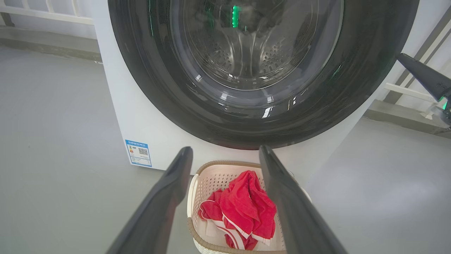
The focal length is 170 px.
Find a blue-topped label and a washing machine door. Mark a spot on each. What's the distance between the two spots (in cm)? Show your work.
Blue-topped label: pixel (138, 153), depth ~ 57.4 cm
Washing machine door: pixel (141, 71), depth ~ 35.7 cm
Offset in the image plane ~ 23.1 cm
Depth offset = 57.4 - 35.7 = 21.7 cm
Straight-line distance = sqrt(offset in the image plane**2 + depth offset**2) = sqrt(23.1**2 + 21.7**2) = 31.7 cm
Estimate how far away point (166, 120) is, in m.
0.469
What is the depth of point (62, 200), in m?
0.493
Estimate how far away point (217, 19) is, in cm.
34.1
